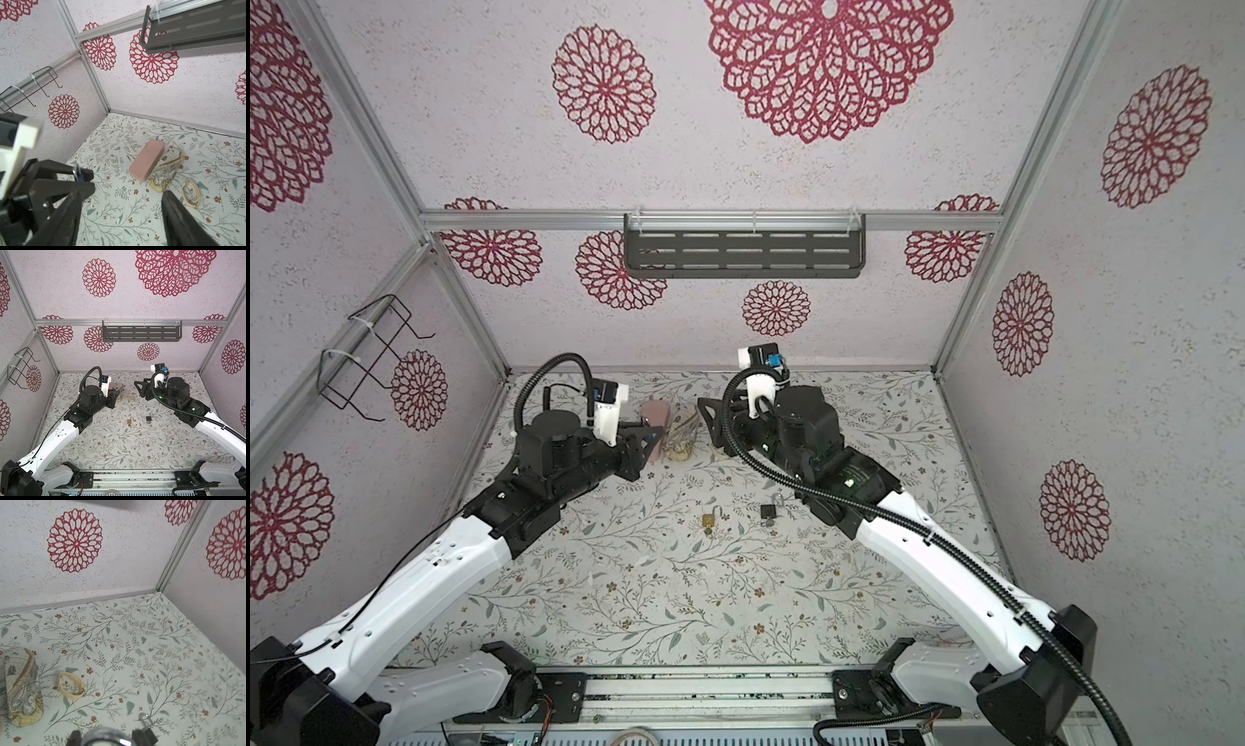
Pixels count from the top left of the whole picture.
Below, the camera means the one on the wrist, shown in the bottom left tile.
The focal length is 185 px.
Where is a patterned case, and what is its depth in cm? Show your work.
Location: (24, 685)
Edges: (18, 648), (27, 725)
Size in pixels = sqrt((27 - 18)**2 + (725 - 648)**2) = 78 px
Real size ~ 15.6 cm
Depth = focal length * real size / size in pixels = 185 * 15.6 / 78 = 37.0 cm
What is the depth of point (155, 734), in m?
0.40
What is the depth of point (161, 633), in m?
0.65
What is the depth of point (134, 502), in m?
0.54
